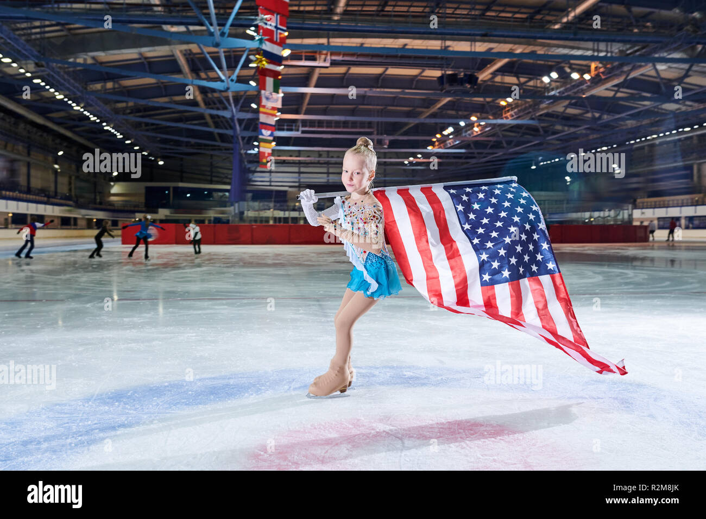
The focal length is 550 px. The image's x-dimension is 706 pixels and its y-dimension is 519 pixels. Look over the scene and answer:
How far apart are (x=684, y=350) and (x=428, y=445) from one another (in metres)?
3.31

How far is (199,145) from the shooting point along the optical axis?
162 ft

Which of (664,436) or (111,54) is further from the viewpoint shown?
(111,54)

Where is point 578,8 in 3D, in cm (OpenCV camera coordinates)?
(772, -860, 1870)

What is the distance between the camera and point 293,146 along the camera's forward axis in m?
44.8

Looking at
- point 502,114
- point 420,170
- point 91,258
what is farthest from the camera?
point 420,170

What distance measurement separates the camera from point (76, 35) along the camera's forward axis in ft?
69.6

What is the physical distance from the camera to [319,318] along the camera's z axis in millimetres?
6426

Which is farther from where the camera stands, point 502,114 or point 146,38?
point 502,114

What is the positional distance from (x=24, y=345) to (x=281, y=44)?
11903mm

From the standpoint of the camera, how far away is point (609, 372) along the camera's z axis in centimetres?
336

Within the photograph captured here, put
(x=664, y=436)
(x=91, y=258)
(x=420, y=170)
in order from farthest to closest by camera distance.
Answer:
(x=420, y=170)
(x=91, y=258)
(x=664, y=436)

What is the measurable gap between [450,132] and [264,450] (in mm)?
36015

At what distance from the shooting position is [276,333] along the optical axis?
550 cm

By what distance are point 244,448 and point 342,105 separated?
32.5m

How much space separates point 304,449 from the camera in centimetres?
249

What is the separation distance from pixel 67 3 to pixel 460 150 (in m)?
28.3

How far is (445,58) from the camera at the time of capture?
79.1 feet

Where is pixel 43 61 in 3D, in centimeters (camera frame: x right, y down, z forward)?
(-1134, -725, 2003)

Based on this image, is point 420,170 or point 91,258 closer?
point 91,258

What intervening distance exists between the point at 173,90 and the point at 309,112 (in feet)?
32.9

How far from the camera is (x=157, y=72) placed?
80.2 feet

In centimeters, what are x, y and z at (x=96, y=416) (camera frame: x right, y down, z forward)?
(-141, 86, 300)
